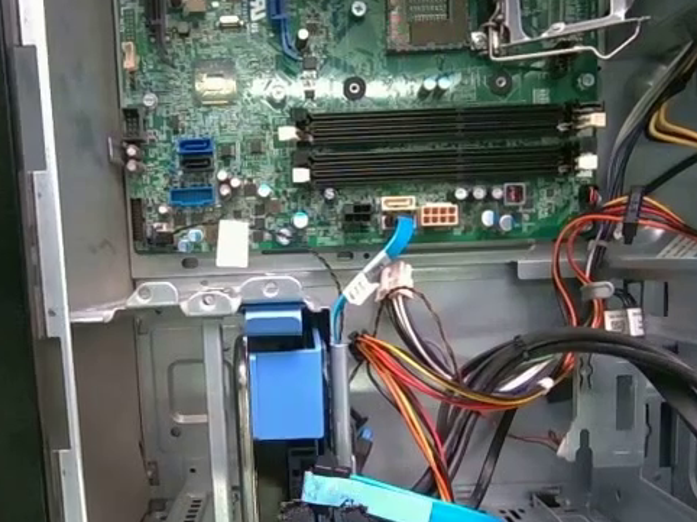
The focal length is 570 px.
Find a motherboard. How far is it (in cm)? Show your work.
Location: (308, 106)
Opposite edges: (123, 111), (597, 111)
Span in pixels = 597 − 123 = 474 px
Real span ≈ 24.4 cm
Depth = focal length × real span / span in pixels = 570 × 24.4 / 474 = 29.3 cm
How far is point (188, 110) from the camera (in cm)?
30.6
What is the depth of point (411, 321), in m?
0.303
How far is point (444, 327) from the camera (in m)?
0.329
